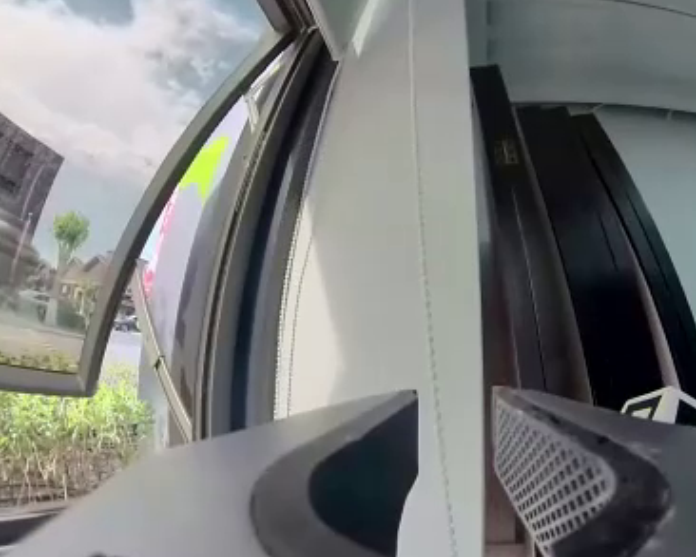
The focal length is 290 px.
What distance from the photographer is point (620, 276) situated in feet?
1.11

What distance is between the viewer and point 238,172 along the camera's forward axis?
405 mm

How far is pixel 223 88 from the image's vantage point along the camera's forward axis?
49.3cm

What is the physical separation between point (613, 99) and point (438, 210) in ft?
6.34

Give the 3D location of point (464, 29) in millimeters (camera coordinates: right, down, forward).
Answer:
(184, -478, 401)

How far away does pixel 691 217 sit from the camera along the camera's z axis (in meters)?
0.77

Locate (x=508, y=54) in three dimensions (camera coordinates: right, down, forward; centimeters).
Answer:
(79.1, -126.2, 113.7)

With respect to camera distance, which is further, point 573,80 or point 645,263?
point 573,80

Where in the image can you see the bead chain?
(426, 284)

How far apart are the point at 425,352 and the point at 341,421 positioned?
22.0 centimetres

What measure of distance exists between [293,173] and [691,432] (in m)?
0.45

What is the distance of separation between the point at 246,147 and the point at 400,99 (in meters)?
0.24

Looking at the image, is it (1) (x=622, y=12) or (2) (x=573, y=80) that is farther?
(2) (x=573, y=80)

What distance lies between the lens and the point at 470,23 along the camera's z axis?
0.97 metres

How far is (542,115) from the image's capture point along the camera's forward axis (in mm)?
466

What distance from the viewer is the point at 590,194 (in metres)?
0.39

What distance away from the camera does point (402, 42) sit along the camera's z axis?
17.68 inches

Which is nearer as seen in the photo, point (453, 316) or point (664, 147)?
point (453, 316)
